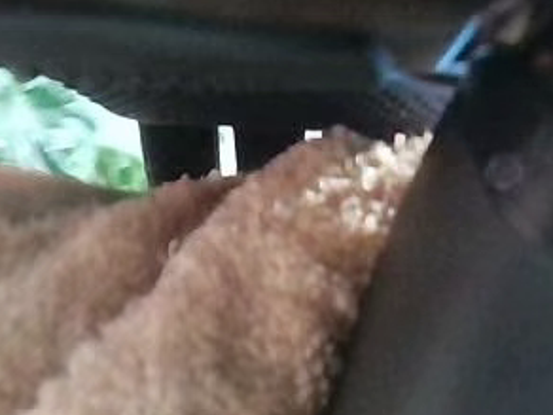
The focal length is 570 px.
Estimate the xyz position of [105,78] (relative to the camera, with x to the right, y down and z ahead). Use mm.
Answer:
(-20, -15, 70)

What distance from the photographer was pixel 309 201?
2.90 inches

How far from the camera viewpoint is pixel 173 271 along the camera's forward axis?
0.075 meters

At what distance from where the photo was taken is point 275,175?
0.255 feet

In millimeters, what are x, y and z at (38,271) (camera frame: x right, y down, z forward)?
(-33, 9, 81)

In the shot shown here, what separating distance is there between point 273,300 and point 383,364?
1.6 centimetres

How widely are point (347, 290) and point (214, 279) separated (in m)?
0.017

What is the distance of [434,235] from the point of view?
2.37 inches

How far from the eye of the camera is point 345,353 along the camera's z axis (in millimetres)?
69

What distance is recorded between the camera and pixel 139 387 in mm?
73

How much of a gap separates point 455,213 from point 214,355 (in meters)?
0.035

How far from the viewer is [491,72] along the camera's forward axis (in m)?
0.059

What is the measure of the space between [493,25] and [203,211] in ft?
0.143

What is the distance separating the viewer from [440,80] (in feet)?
0.210

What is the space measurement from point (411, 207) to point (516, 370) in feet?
0.068

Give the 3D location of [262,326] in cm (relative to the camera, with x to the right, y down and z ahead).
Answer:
(-0.2, 1.5, 7.0)

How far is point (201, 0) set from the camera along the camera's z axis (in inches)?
2.25
